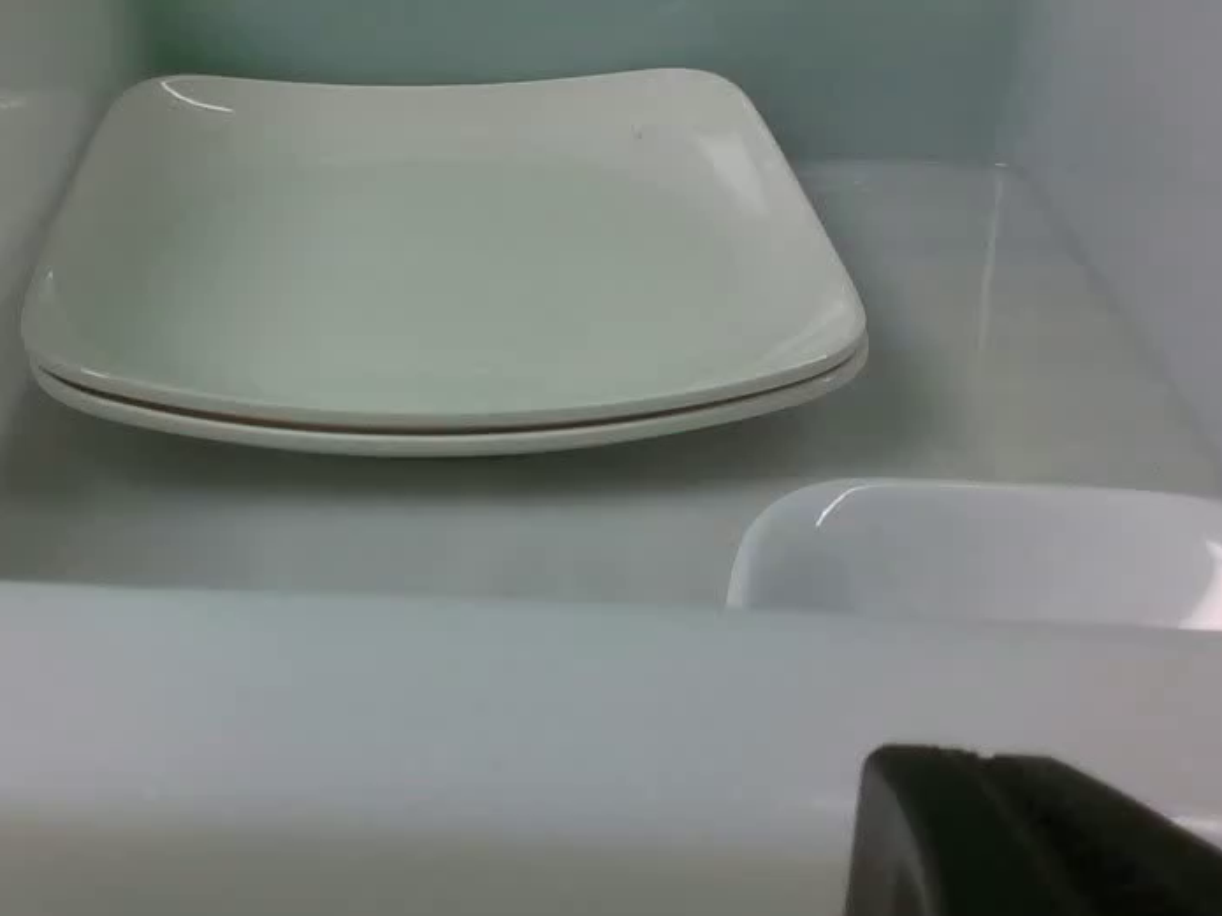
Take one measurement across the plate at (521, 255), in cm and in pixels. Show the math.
Physical size: about 23.1 cm
Edges: (43, 258), (833, 247)
Size in the image = sqrt((833 - 43)^2 + (258 - 247)^2) = 790 px
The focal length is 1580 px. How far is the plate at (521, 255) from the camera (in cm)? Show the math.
Depth = focal length * physical size / size in the image = 1580 * 23.1 / 790 = 46.2 cm
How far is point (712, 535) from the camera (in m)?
0.405
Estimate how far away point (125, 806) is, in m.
0.133
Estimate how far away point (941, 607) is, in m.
0.339
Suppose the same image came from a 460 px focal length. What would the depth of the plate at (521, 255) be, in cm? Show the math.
Depth = focal length * physical size / size in the image = 460 * 23.1 / 790 = 13.5 cm
